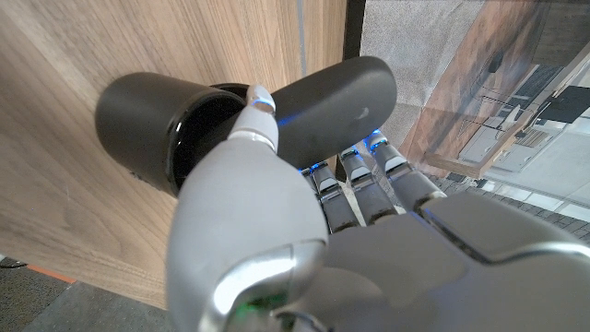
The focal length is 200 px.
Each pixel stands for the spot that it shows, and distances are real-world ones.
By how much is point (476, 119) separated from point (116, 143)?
2.407 feet

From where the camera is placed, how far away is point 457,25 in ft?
1.441

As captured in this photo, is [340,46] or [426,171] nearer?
[340,46]

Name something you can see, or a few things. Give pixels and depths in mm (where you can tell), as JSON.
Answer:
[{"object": "black cup", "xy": [151, 124], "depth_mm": 140}, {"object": "dark glasses case", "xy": [336, 97]}]

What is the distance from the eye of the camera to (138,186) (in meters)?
0.222

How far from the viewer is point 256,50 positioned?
1.025 feet

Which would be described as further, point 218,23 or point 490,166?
point 490,166

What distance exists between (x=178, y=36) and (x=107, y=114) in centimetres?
10.4

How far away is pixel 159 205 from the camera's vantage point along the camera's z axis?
0.250 meters

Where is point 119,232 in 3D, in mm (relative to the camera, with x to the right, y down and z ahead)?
(-189, 56, 219)

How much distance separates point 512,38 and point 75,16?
669mm

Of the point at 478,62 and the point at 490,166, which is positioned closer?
the point at 478,62

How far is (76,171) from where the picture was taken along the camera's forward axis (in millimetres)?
174

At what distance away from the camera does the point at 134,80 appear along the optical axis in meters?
0.169

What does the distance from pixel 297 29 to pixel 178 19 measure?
24.5 cm

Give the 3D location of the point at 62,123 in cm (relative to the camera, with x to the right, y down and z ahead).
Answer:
(-18.1, -3.8, 15.8)

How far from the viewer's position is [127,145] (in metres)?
0.154

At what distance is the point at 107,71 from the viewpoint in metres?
0.171
